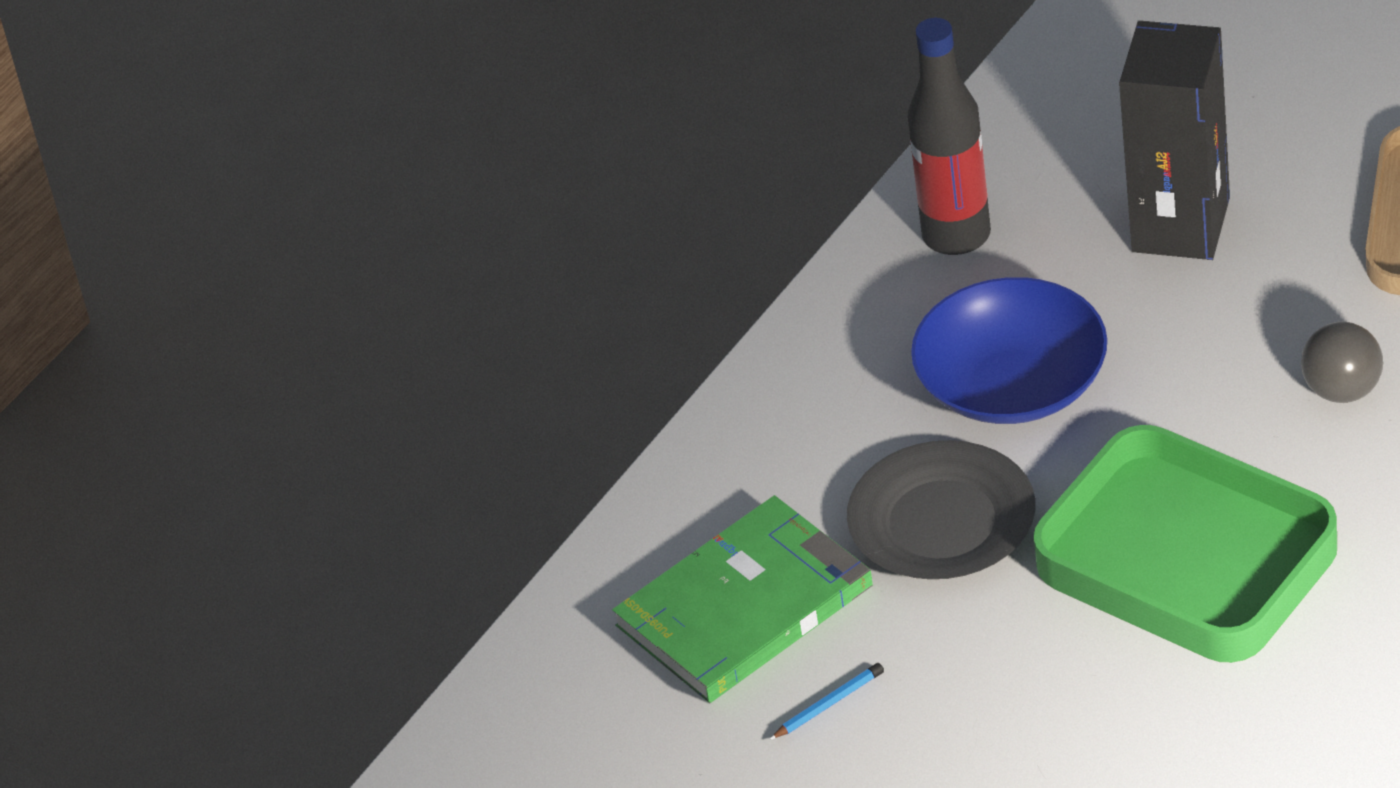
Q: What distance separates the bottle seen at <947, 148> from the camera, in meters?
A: The bottle seen at <947, 148> sits 3.98 m from the camera.
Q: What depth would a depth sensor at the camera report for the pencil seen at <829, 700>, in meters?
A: The distance from the camera to the pencil seen at <829, 700> comes out to 3.72 m.
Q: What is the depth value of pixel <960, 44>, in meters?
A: The z-distance from the camera to pixel <960, 44> is 5.49 m.
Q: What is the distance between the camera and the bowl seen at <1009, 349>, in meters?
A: The camera sees the bowl seen at <1009, 349> at a depth of 3.97 m.
